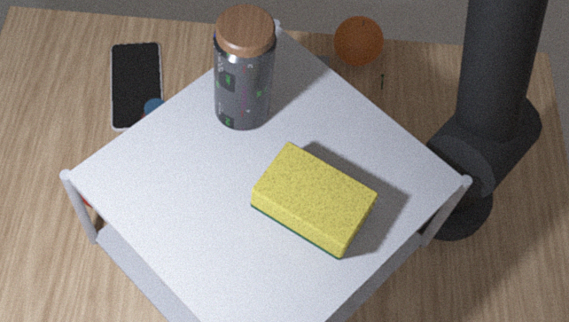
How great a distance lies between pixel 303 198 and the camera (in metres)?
0.66

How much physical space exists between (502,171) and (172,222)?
0.36 m

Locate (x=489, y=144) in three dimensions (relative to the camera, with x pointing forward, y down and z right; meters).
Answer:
(0.727, -0.018, 0.222)

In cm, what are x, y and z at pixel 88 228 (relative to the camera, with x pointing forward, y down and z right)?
(80.5, 8.3, -24.2)

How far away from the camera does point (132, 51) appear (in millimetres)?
999

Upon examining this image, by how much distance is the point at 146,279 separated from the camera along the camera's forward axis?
2.691ft

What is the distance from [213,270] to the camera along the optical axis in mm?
658

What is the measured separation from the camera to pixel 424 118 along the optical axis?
39.02 inches

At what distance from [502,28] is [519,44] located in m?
0.03

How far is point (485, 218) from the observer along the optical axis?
88.0 centimetres

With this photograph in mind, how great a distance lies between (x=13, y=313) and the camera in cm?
79.9

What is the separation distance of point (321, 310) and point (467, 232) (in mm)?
308

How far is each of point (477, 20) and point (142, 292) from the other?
0.50m

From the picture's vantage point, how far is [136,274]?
82.2cm

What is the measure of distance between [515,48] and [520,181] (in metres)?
0.37

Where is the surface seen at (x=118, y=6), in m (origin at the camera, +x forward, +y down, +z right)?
(2.059, -0.484, -0.521)

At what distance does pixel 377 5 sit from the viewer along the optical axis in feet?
7.04
